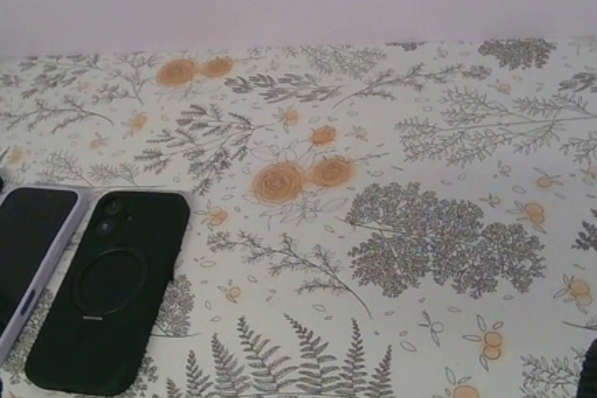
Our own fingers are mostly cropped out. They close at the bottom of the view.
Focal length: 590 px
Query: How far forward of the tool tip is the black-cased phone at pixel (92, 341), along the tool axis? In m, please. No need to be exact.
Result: 0.22 m.
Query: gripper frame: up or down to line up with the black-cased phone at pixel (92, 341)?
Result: Down.
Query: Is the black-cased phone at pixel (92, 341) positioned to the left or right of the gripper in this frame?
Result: Left.
